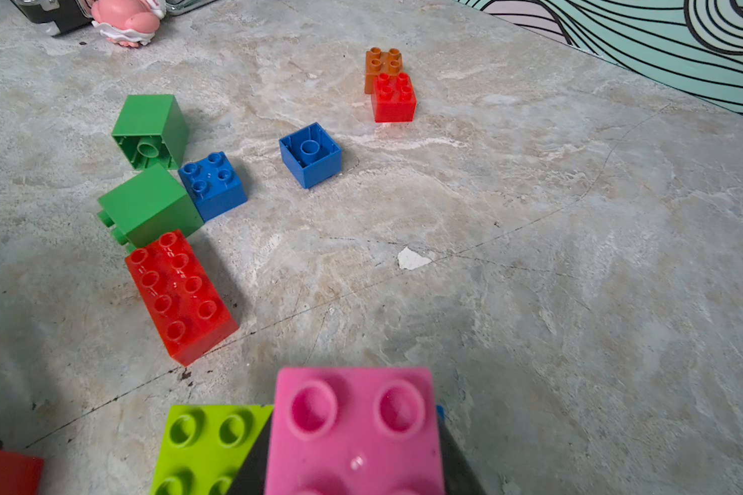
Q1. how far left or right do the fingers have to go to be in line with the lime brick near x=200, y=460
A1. left: 5 cm

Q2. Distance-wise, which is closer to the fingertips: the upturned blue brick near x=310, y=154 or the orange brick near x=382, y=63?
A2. the upturned blue brick

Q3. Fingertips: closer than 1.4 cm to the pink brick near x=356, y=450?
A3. no

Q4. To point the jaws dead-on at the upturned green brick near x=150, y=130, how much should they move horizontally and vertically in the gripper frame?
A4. left: 13 cm, up: 4 cm

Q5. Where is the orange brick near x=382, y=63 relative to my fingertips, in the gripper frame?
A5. right: 3 cm, up: 7 cm, forward: 26 cm

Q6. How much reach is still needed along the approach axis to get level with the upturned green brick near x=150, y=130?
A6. 17 cm

